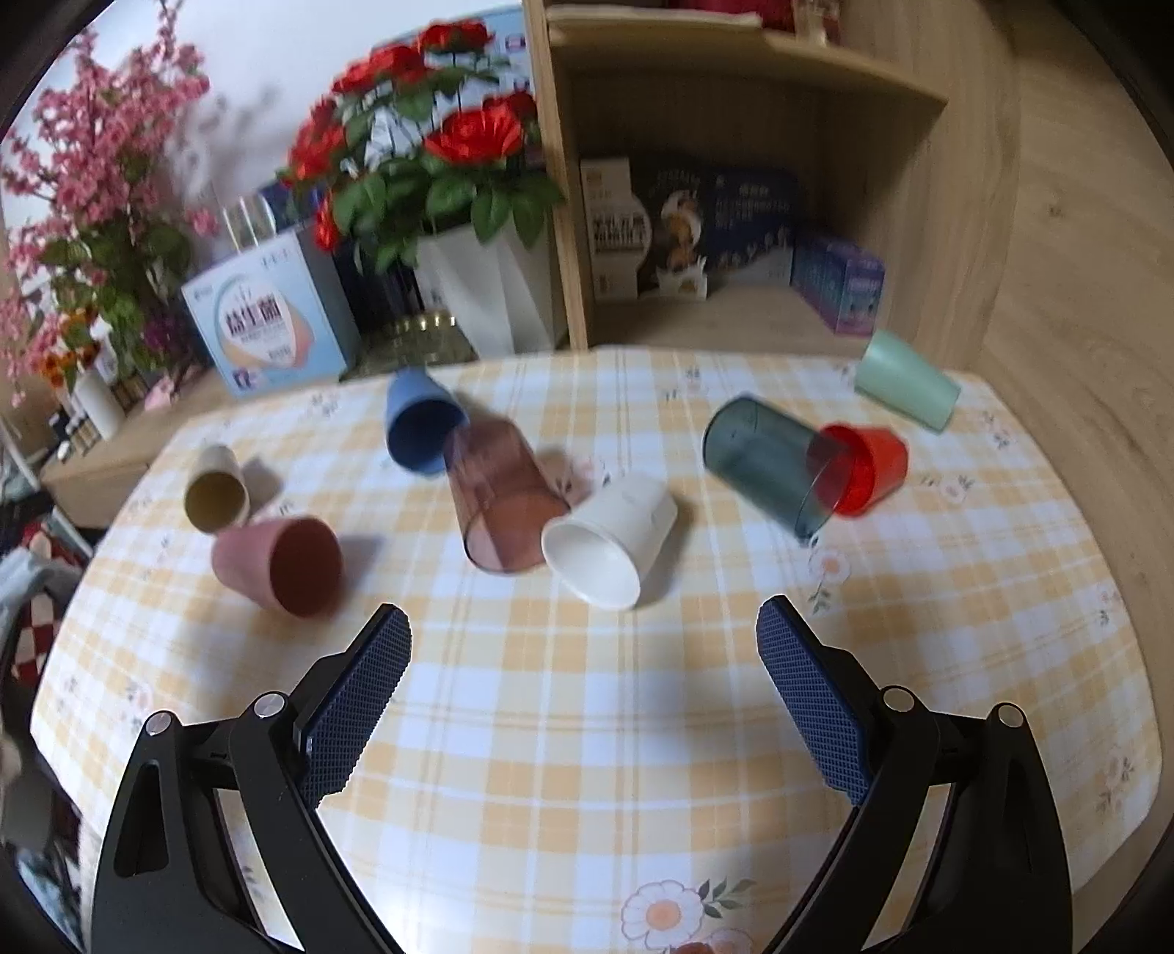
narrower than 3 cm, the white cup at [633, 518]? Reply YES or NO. NO
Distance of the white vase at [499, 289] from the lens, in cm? approx. 44.7 cm
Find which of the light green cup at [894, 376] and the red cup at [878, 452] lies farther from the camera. the light green cup
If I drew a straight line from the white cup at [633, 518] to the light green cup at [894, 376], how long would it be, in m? approx. 0.316 m
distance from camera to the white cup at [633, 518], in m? approx. 0.250 m
